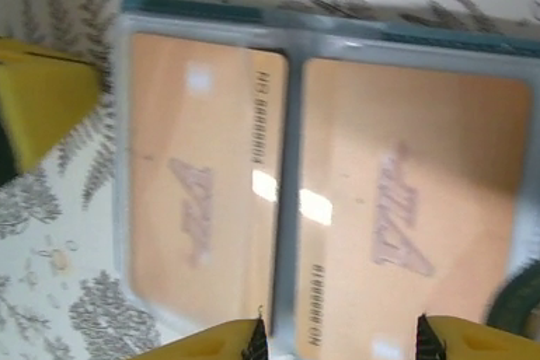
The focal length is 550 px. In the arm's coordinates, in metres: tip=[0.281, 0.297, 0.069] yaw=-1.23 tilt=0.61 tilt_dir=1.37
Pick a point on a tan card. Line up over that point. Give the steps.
Tan card: pixel (411, 151)
Spot straight below the gripper: (437, 259)
Gap right in the picture ≈ -0.007 m
Gap up in the picture ≈ 0.026 m
Picture right, in the arm's axes = (cos(yaw), sin(yaw)) = (cos(-1.23), sin(-1.23)) = (0.334, -0.942)
Picture up, in the arm's axes = (-sin(yaw), cos(yaw)) = (0.942, 0.334)
Move = gap right * picture right + gap up * picture up = -0.007 * (0.334, -0.942) + 0.026 * (0.942, 0.334) = (0.022, 0.015) m
Target = tip + move = (0.281, 0.297) + (0.022, 0.015) = (0.303, 0.312) m
Distance to move = sqrt(0.022^2 + 0.015^2) = 0.027 m
Lined up before the move (within 0.02 m)? 0.027 >= 0.02, so no
